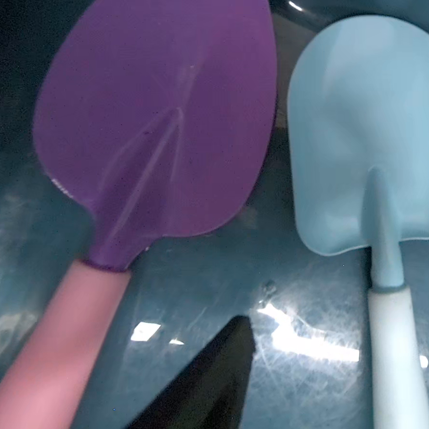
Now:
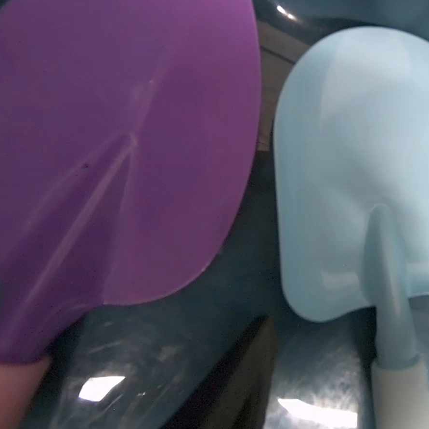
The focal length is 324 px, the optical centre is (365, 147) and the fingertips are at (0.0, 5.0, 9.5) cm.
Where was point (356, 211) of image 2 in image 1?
[356, 170]
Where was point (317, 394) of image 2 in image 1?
[326, 312]
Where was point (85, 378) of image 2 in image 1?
[155, 288]
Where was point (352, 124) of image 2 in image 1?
[351, 98]
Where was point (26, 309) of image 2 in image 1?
[114, 236]
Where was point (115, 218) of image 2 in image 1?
[170, 173]
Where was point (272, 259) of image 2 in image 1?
[289, 207]
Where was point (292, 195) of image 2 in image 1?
[303, 155]
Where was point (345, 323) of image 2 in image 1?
[349, 260]
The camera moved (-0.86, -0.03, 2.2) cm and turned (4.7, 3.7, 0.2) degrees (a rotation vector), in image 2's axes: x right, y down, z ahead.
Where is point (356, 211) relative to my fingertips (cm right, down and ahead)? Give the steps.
In image 1: (356, 170)
Lens distortion: small
With the camera's turn undone = (356, 170) rotated by (-4.7, -3.7, -0.2) degrees = (335, 197)
Shift in x = 335 − 356 = -21 px
Pixels from centre = 335 − 365 = -30 px
Depth = (focal length × move right − pixels from centre × move ahead) ÷ shift = (324 × (-0.86) − (-30) × 2.2) ÷ (-21) = (-278.64 − (-66)) ÷ (-21) = -212.64 ÷ (-21) = 10.1 cm
Right of the camera = (x − centre x) × depth ÷ focal length = (356 − 365) × 10.1 ÷ 324 = -0.3 cm
Down from the camera = (y − centre y) × depth ÷ focal length = (211 − 147) × 10.1 ÷ 324 = 2.0 cm
Offset = (right, down, depth) − fingertips = (-0.3, 2.0, 10.1) − (0.0, 5.0, 9.5) = (-0.3, -3.0, 0.6) cm
Between the fingers? no
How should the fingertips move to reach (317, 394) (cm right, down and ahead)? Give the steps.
In image 1: (326, 312)
Lens distortion: small
With the camera's turn undone = (326, 312) rotated by (-4.7, -3.7, -0.2) degrees = (303, 349)
Shift in y = 349 − 394 = -45 px
Pixels from centre = 349 − 147 = 202 px
Depth = (focal length × move down − pixels from centre × move ahead) ÷ shift = (324 × (-0.03) − 202 × 2.2) ÷ (-45) = (-9.72 − 444.4) ÷ (-45) = -454.12 ÷ (-45) = 10.1 cm
Right of the camera ≈ -1.5 cm
Down from the camera ≈ 7.2 cm
Offset = (right, down, depth) − fingertips = (-1.5, 7.2, 10.1) − (0.0, 5.0, 9.5) = (-1.5, 2.2, 0.6) cm
Between the fingers? no
